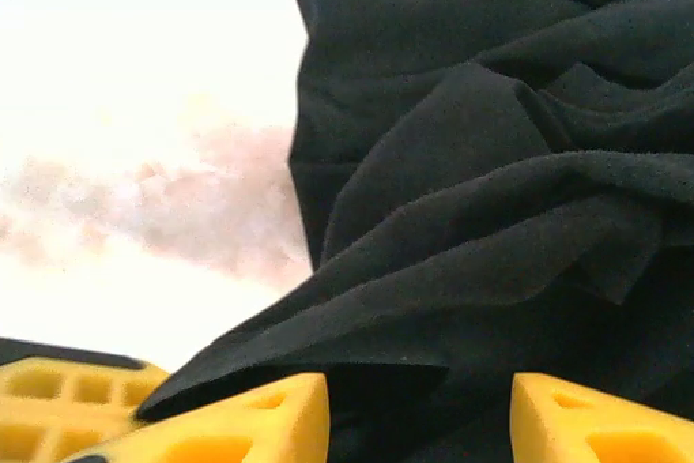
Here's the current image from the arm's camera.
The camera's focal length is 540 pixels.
1. Where would you grab the black fabric near 485,138, its right or left side, to pull it out toward the nearest side edge of the image?
right
2. To move the black fabric near 485,138 closer to the middle of the picture, which way would it have to go, left or right?
left
